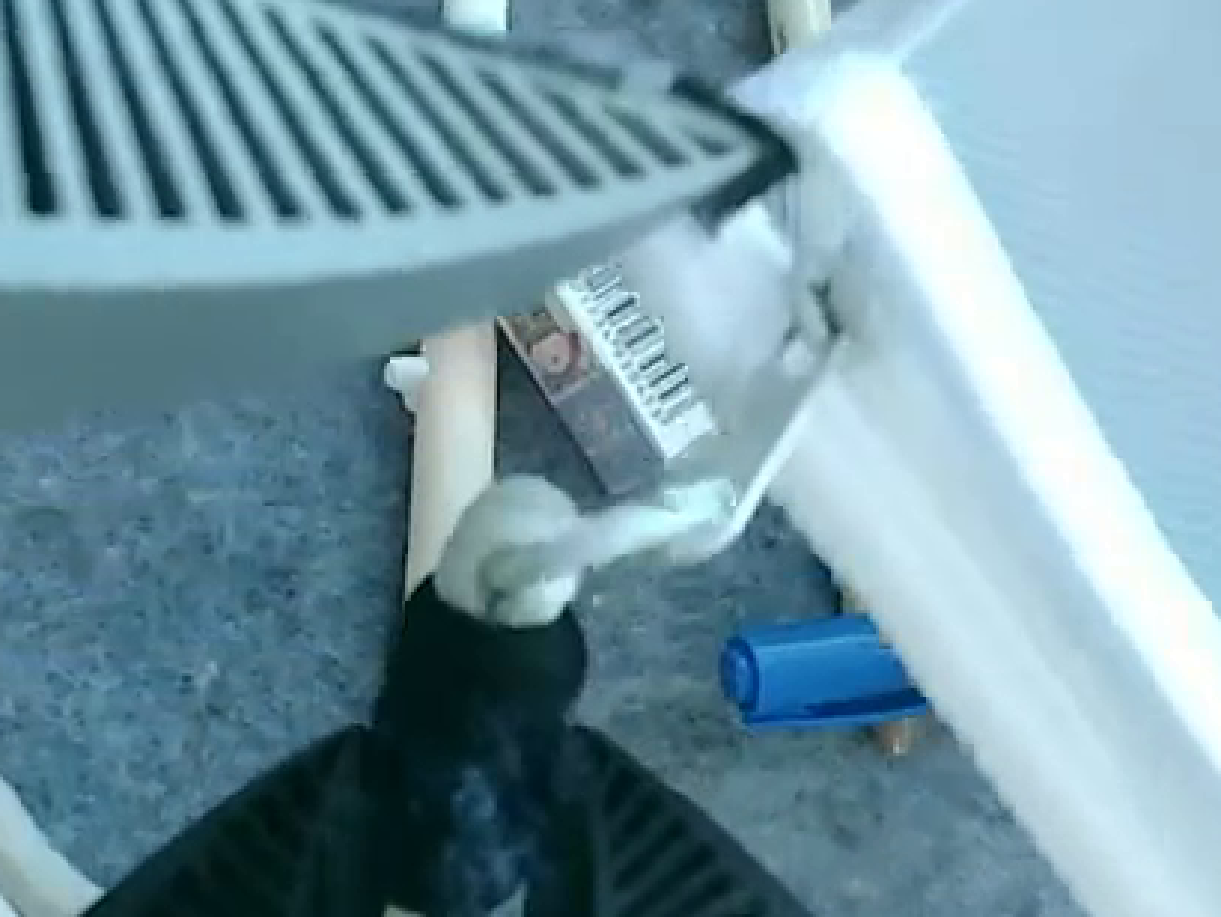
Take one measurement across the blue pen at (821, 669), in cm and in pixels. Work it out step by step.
Real size ≈ 1.5 cm
Edge pixels: (816, 619), (828, 726)
Apparent size = sqrt((828 - 816)^2 + (726 - 619)^2) = 108 px
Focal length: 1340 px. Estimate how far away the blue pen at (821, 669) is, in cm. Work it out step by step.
Depth = focal length * real size / apparent size = 1340 * 1.5 / 108 = 18.6 cm
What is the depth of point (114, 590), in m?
0.187
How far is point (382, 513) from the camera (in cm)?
19.7
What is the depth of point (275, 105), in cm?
7.9
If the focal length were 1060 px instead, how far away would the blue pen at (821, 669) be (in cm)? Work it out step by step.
Depth = focal length * real size / apparent size = 1060 * 1.5 / 108 = 14.7 cm
